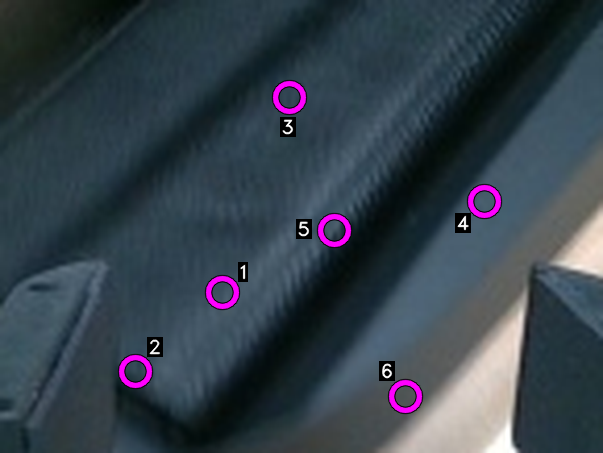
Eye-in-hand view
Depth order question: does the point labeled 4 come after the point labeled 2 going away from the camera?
Yes
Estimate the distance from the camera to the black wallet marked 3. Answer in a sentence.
It's 209mm away.
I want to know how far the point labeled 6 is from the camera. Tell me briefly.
Somewhere near 163mm.
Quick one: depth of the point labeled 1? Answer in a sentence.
Its depth is about 174mm.
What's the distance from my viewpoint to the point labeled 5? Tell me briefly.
182mm from the camera.
